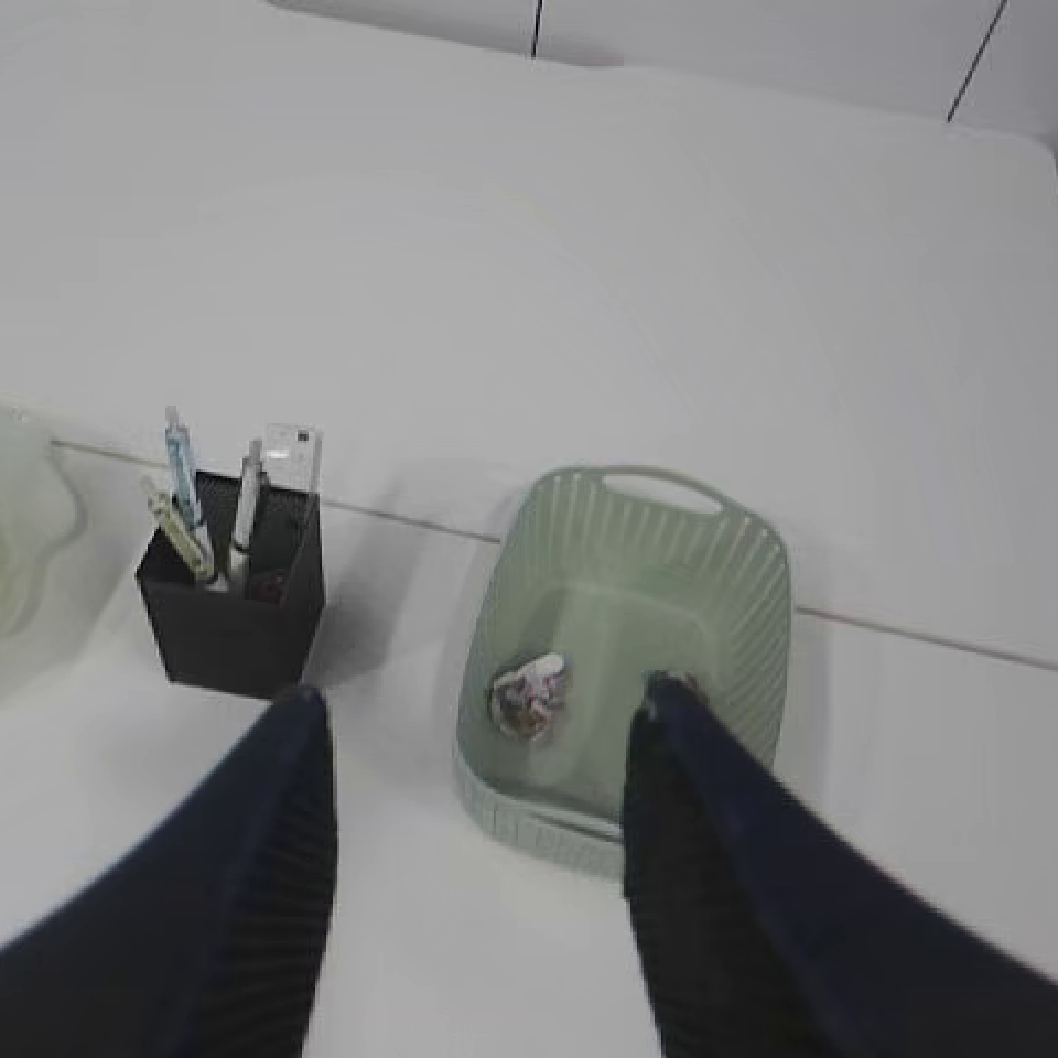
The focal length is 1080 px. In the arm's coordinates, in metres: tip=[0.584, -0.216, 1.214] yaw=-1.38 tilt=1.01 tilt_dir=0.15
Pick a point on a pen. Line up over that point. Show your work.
Pen: at (170, 523)
Where the gripper would land: below the picture
Offset right in the picture: about -0.121 m
Offset up in the picture: about 0.235 m
Picture right, in the arm's axes = (cos(yaw), sin(yaw)) = (cos(-1.38), sin(-1.38)) = (0.190, -0.982)
Picture up, in the arm's axes = (-sin(yaw), cos(yaw)) = (0.982, 0.190)
Move = offset right * picture right + offset up * picture up = -0.121 * (0.190, -0.982) + 0.235 * (0.982, 0.190) = (0.208, 0.163) m
New position = tip + move = (0.584, -0.216) + (0.208, 0.163) = (0.792, -0.053) m
Length of the move = sqrt(0.208^2 + 0.163^2) = 0.264 m
Lined up before moving (within 0.02 m)? 0.264 >= 0.02, so no
